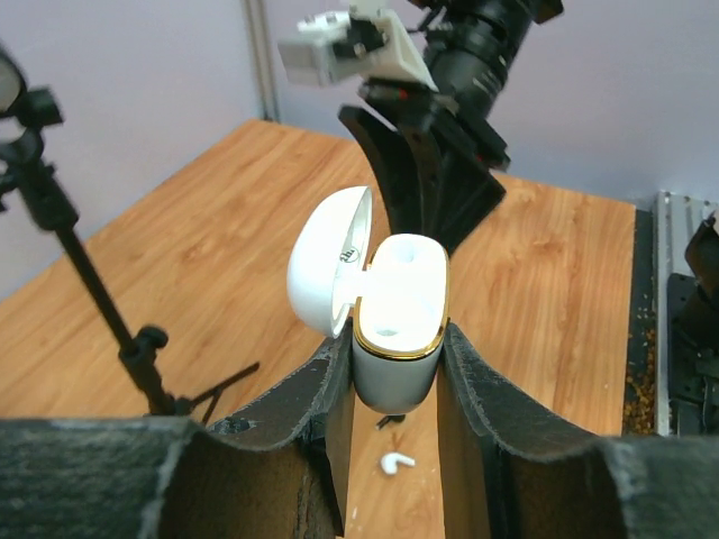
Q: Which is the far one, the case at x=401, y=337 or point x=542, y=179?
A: point x=542, y=179
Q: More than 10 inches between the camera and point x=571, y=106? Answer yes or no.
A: yes
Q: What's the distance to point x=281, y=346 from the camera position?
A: around 21.6 inches
